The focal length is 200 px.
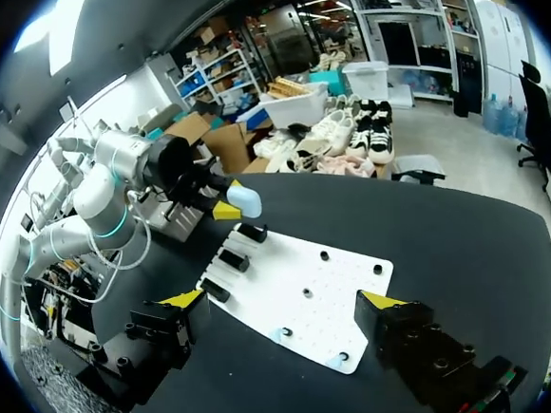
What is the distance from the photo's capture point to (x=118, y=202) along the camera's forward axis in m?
0.296

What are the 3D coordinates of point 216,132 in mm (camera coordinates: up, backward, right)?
(649, -1611, -517)

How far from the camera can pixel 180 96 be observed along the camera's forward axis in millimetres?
4075

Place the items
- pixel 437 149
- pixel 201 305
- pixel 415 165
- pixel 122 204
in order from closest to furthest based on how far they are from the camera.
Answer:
pixel 201 305
pixel 122 204
pixel 415 165
pixel 437 149

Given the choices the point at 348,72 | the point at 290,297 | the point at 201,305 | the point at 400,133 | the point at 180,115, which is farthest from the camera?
the point at 180,115

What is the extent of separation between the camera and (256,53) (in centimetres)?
259.7

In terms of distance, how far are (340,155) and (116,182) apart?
864 mm

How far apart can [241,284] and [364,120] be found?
92.3 centimetres

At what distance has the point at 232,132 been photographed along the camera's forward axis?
5.129 ft

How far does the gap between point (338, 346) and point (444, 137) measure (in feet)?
7.342

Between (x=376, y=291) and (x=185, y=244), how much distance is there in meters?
0.416

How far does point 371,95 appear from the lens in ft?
3.480

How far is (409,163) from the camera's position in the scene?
4.265 ft

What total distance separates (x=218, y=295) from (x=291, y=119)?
1152 millimetres

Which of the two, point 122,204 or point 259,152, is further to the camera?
point 259,152

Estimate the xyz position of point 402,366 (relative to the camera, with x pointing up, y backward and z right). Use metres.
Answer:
(-0.055, -0.042, 0.044)

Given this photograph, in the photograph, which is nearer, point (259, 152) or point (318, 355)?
point (318, 355)

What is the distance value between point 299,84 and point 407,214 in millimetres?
1231

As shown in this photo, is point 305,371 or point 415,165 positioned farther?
point 415,165

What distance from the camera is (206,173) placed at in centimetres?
30.9

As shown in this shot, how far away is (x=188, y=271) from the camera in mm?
379

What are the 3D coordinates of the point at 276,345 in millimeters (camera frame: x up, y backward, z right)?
(-186, -223, 0)

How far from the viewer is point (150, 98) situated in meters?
3.607
